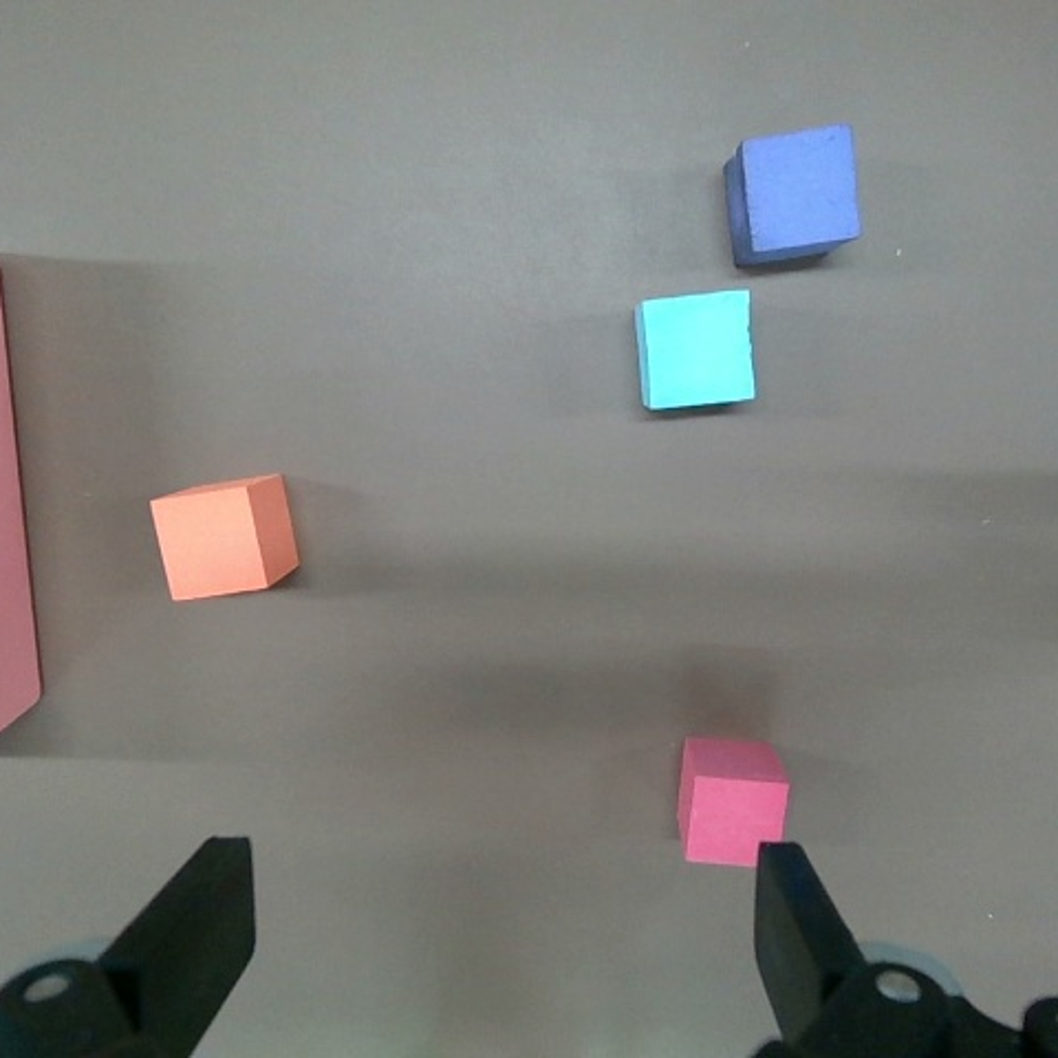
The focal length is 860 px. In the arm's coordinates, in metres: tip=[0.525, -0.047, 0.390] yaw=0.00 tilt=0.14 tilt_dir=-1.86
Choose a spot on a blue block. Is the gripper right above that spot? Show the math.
Blue block: pixel (695, 336)
Spot straight below the gripper: (570, 500)
Error right in the picture ≈ 0.071 m
Error up in the picture ≈ 0.101 m
Picture right, in the arm's axes = (cos(yaw), sin(yaw)) = (cos(0.00), sin(0.00)) = (1.000, 0.000)
Picture up, in the arm's axes = (-sin(yaw), cos(yaw)) = (0.000, 1.000)
Move = error right × picture right + error up × picture up = 0.071 × (1.000, 0.000) + 0.101 × (0.000, 1.000) = (0.071, 0.101) m
Target = tip + move = (0.525, -0.047) + (0.071, 0.101) = (0.596, 0.054) m
Distance to move = √(0.071² + 0.101²) = 0.123 m
Lined up (within 0.02 m)? 0.123 ≥ 0.02, so no
